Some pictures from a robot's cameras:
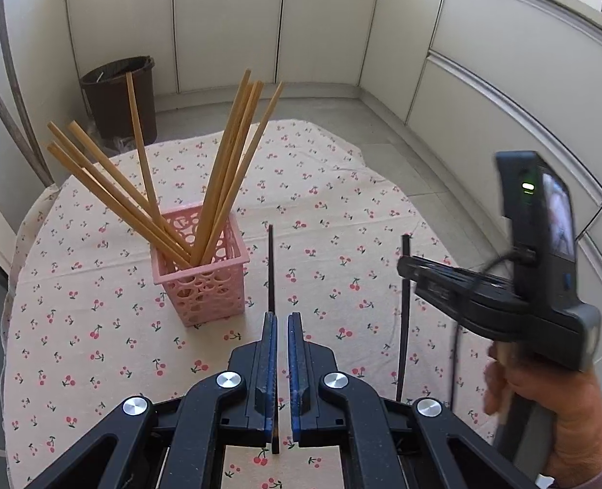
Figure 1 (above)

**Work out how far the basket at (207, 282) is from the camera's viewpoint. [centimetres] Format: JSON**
{"result_cm": 23.4}

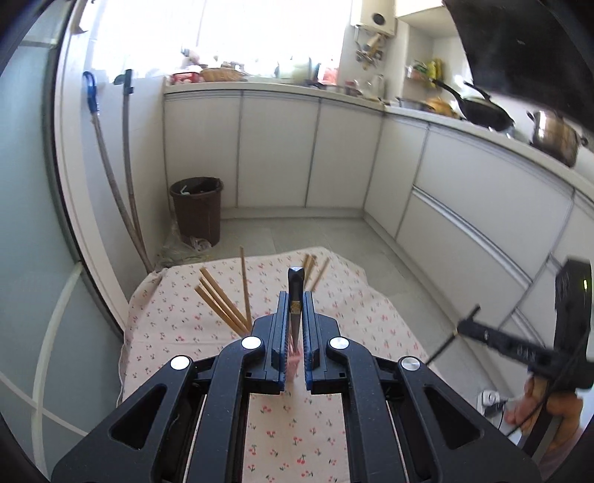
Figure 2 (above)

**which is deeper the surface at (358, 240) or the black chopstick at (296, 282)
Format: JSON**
{"result": "surface at (358, 240)"}

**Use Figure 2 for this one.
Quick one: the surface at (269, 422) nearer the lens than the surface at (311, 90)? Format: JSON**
{"result": true}

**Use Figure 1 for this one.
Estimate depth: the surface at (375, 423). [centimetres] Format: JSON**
{"result_cm": 6.1}

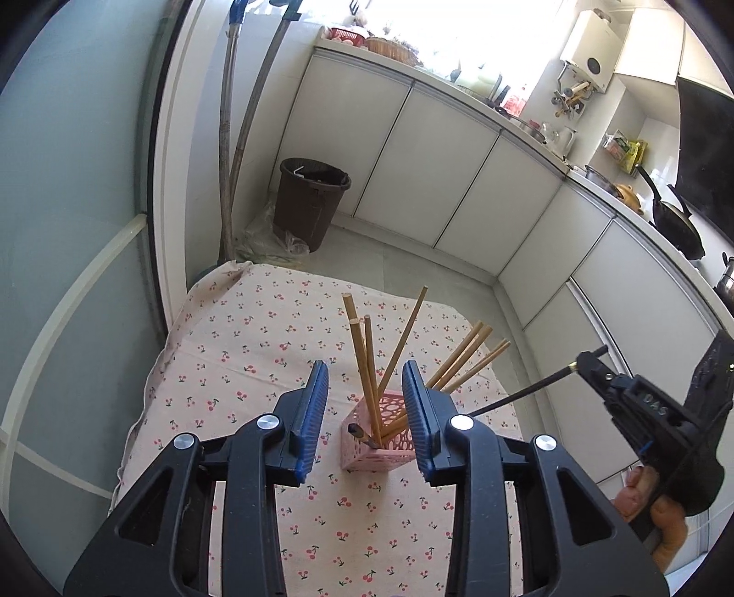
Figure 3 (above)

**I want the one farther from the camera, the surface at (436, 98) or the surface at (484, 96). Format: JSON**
{"result": "surface at (484, 96)"}

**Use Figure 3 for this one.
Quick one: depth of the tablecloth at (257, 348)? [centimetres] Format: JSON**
{"result_cm": 38.5}

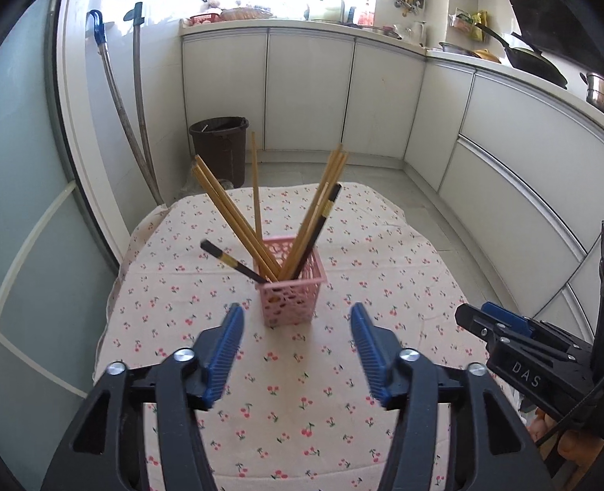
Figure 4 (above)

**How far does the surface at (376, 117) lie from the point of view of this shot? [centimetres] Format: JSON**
{"result_cm": 109.9}

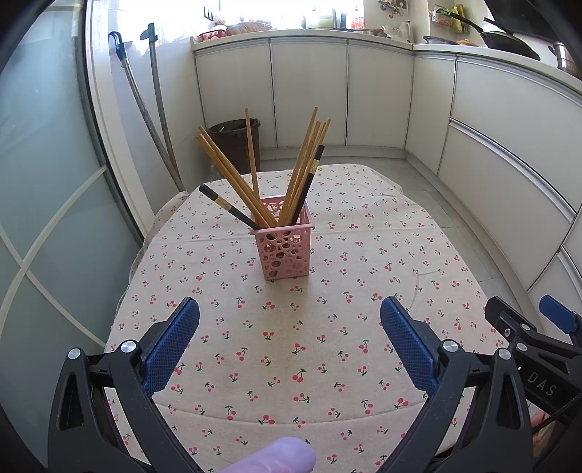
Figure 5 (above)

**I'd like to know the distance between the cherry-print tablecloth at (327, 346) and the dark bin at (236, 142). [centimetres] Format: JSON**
{"result_cm": 90.7}

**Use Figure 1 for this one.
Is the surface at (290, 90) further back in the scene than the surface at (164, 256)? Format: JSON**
{"result": true}

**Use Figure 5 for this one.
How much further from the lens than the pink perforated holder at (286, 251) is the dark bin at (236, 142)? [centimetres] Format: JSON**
{"result_cm": 61.8}

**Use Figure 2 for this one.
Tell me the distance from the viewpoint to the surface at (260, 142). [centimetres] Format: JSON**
{"result_cm": 107.7}

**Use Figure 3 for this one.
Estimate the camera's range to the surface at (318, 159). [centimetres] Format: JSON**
{"result_cm": 102.7}

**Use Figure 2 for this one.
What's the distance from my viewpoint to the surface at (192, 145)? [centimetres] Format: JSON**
{"result_cm": 99.3}

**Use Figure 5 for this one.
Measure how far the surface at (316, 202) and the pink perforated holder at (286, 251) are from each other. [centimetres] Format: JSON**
{"result_cm": 20.1}

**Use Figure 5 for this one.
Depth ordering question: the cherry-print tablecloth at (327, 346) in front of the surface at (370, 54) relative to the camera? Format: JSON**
{"result": true}

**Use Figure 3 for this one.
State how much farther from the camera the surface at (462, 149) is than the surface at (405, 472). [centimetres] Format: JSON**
{"result_cm": 64.2}

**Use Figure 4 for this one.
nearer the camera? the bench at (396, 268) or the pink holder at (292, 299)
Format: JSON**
{"result": "pink holder"}

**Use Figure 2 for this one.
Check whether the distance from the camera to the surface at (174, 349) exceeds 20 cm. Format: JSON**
{"result": true}

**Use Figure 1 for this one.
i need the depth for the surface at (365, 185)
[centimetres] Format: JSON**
{"result_cm": 46.2}

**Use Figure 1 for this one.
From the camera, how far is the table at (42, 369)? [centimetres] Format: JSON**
{"result_cm": 21.2}

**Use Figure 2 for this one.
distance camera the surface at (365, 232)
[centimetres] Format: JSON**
{"result_cm": 139.0}

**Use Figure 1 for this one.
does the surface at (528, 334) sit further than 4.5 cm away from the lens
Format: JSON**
{"result": true}

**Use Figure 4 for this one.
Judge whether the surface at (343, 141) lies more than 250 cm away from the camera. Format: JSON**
{"result": false}

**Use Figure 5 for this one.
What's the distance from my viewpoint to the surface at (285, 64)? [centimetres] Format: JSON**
{"result_cm": 88.7}

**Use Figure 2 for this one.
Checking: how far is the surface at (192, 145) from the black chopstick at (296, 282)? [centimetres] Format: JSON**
{"result_cm": 113.6}

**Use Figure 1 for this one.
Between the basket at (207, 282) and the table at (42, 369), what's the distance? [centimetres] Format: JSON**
{"result_cm": 23.2}

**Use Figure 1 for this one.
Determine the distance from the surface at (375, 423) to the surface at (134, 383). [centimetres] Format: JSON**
{"result_cm": 26.6}

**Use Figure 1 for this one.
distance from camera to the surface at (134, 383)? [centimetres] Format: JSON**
{"result_cm": 23.4}

